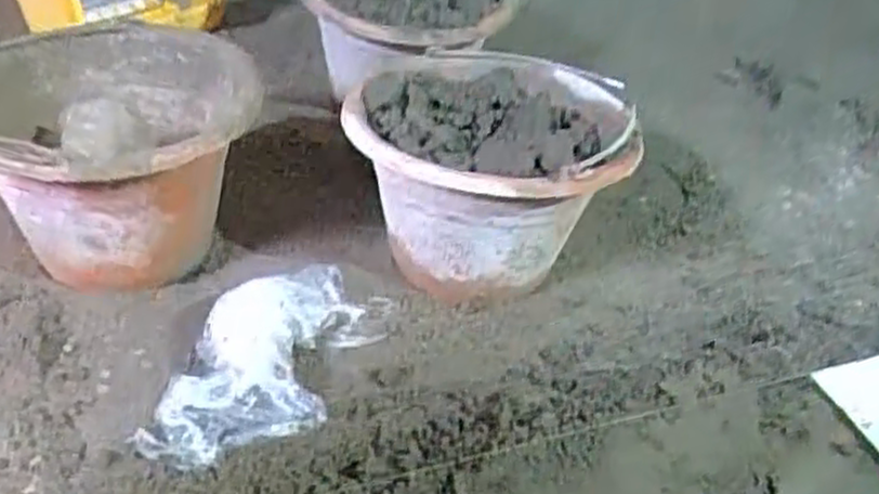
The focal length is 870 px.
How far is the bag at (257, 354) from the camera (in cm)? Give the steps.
Endpoints: (332, 264), (196, 469)
Actual size ≈ 20.0 cm
Size in the image = √((332 - 196)² + (469 - 264)²) = 246 px
Distance from the camera = focal length × actual size / size in the image = 870 × 20.0 / 246 = 70.7 cm
